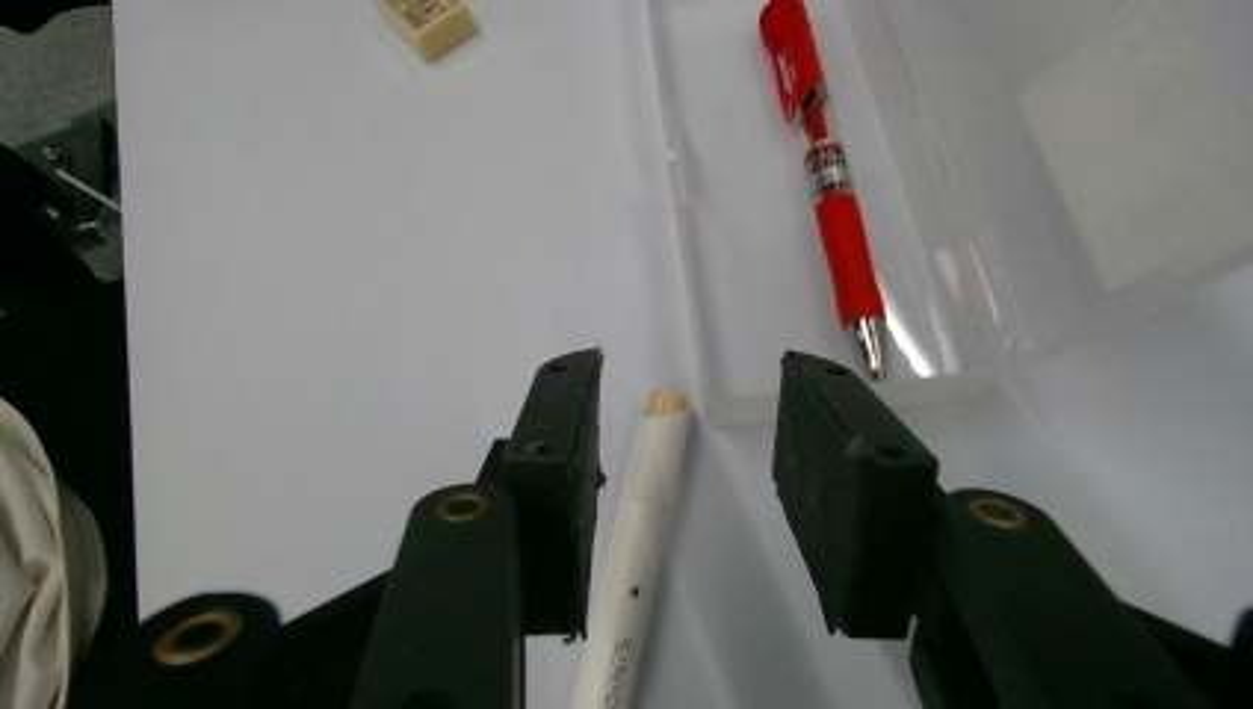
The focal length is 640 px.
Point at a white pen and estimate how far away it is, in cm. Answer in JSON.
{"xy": [642, 524], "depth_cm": 14.8}
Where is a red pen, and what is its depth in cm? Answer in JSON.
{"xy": [864, 323], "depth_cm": 16.2}
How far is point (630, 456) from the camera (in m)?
0.16
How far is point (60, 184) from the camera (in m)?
1.19
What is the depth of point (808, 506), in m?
0.09
